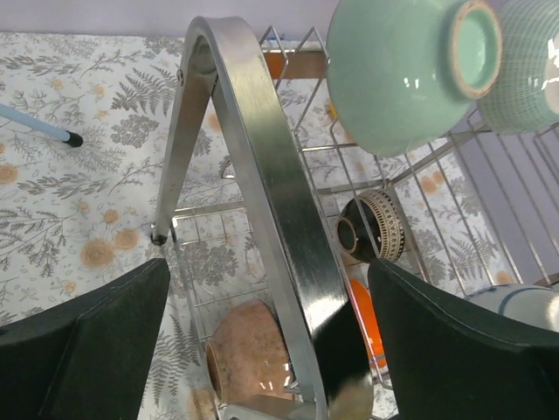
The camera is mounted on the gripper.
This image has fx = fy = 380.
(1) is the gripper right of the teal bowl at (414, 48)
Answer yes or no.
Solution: no
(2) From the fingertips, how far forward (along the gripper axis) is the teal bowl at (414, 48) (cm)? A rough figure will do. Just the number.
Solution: 12
